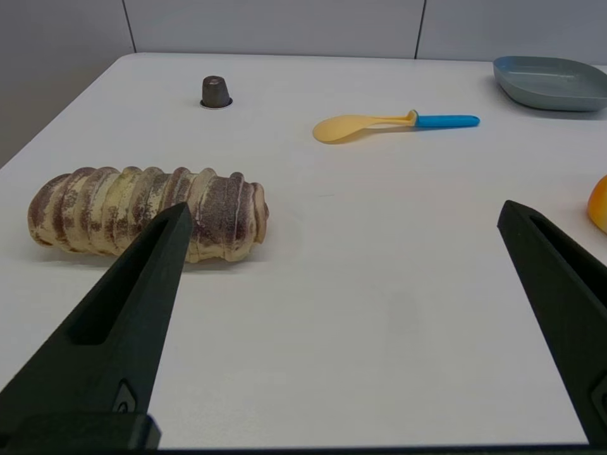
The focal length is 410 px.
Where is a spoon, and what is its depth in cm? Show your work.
Pixel: (337, 127)
Opposite edges: (312, 131), (460, 115)
Apparent size = sqrt((460 - 312)**2 + (131 - 115)**2) = 149 px
Real size ~ 15.5 cm
Depth = focal length * real size / apparent size = 410 * 15.5 / 149 = 42.7 cm
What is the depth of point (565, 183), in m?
0.349
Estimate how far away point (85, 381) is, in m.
0.064
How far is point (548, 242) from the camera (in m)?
0.098
